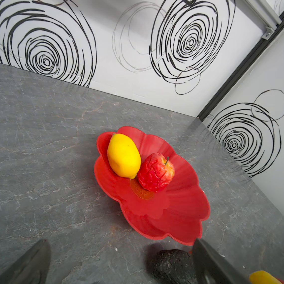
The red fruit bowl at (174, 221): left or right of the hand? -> Pretty sure it's right.
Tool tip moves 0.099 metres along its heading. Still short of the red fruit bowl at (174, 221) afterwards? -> Yes
